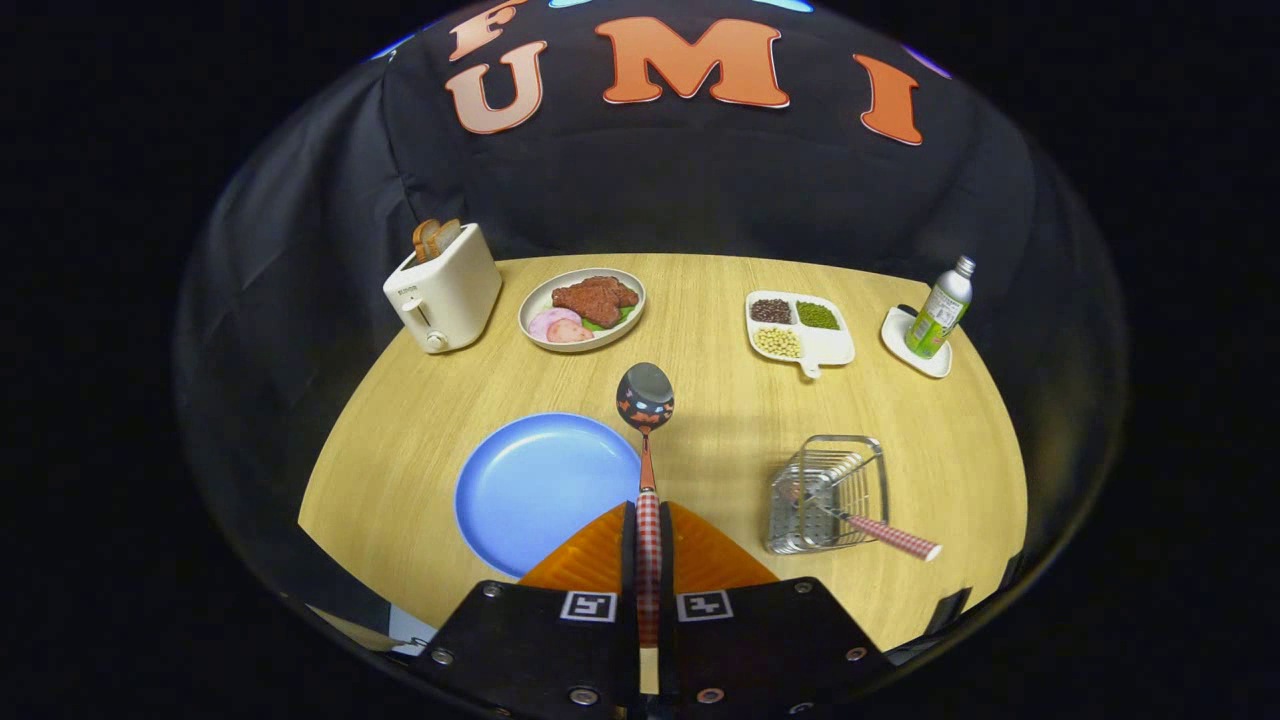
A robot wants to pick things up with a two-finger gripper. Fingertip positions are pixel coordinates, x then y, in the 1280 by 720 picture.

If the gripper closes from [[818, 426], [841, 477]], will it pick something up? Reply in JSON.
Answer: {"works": true}

